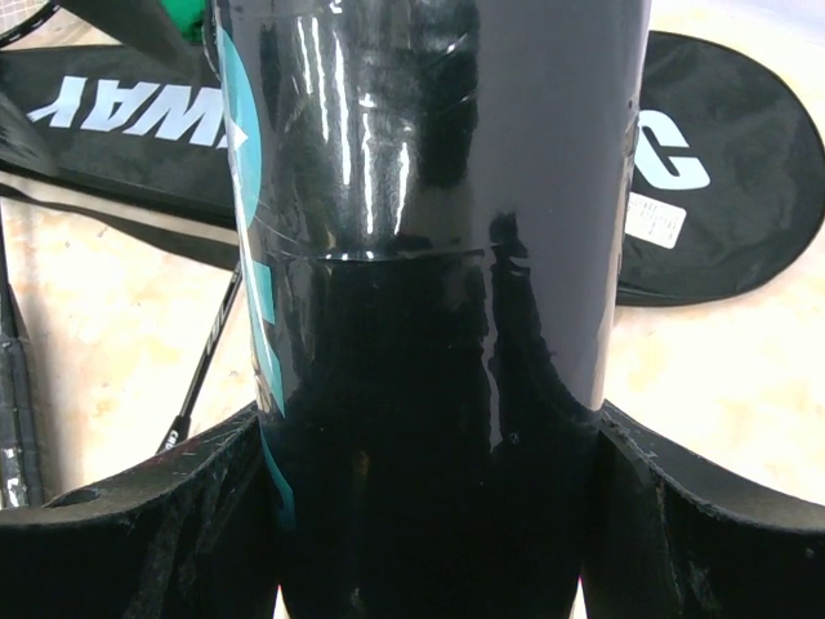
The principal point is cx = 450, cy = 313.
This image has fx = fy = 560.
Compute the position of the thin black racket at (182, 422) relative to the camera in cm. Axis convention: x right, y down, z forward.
(-17.0, 6.9, 35.1)

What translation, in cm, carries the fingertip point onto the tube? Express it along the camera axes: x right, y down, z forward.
(0.2, -4.4, -8.3)

